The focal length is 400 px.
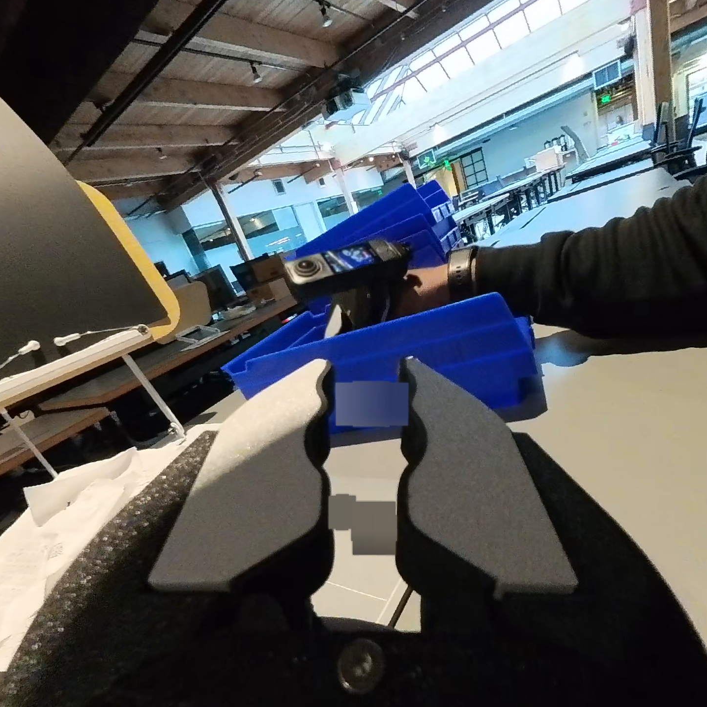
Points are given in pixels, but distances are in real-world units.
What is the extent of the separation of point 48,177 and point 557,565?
2.314ft

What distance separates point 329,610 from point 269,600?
17.4 centimetres

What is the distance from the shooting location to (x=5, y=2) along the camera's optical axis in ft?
8.995

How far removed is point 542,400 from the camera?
0.327 metres

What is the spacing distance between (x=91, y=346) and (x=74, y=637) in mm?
531

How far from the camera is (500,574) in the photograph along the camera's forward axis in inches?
2.31

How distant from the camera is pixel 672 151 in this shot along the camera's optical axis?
359.1 centimetres

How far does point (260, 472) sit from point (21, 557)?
0.375 meters

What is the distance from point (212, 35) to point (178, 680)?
562.1cm

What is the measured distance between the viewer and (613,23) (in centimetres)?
526.6

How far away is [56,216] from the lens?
1.784ft

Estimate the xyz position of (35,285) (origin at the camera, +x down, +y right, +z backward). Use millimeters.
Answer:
(-73, -377, -500)

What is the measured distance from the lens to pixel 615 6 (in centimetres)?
523.1

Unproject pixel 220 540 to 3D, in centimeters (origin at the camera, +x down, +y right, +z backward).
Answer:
(3.3, -2.3, -6.6)

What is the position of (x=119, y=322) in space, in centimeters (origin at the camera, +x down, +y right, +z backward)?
(-3.2, -30.5, -54.1)

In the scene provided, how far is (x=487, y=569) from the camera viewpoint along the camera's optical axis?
59 millimetres

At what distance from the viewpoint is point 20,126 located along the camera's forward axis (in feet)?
1.892
